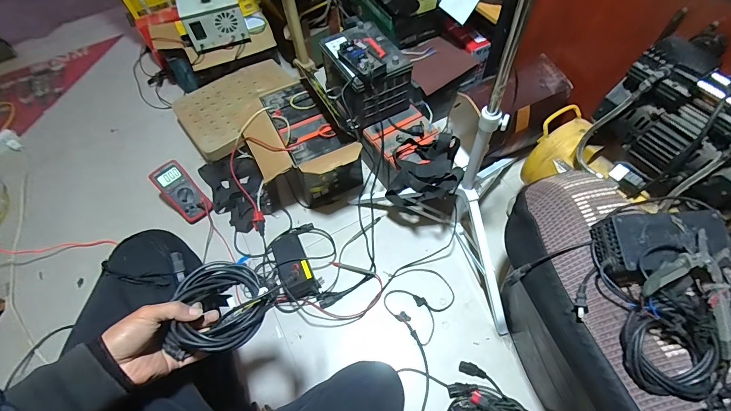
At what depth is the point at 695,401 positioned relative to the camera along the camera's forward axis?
1.534 ft

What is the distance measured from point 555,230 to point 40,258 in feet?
4.365

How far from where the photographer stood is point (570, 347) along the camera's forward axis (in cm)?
55.9

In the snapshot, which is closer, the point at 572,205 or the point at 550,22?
the point at 572,205

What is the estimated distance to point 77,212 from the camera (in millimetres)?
1107

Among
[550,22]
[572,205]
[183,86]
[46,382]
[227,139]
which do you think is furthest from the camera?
[183,86]

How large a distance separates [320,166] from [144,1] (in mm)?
922

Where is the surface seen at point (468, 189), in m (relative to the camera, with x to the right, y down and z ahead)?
(0.256, -0.040, 0.871)

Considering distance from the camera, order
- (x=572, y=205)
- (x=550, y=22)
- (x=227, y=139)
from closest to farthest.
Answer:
1. (x=572, y=205)
2. (x=550, y=22)
3. (x=227, y=139)

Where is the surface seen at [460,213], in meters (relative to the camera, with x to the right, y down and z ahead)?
(0.267, 0.024, 0.991)

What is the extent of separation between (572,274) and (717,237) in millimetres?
202

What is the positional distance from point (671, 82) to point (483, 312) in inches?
24.34

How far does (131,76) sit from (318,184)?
36.96 inches

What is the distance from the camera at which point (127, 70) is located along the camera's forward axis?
53.13 inches

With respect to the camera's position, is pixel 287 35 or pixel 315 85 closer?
pixel 315 85

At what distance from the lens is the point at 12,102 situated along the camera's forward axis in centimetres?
129.3

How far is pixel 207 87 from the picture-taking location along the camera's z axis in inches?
48.05

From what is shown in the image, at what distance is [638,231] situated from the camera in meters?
0.531

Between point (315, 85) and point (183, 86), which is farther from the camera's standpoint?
point (183, 86)

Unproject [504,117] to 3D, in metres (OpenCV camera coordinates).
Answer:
(0.261, -0.165, 0.660)

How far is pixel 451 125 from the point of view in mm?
1113

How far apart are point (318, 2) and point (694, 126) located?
3.558ft

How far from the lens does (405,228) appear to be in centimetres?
104.4
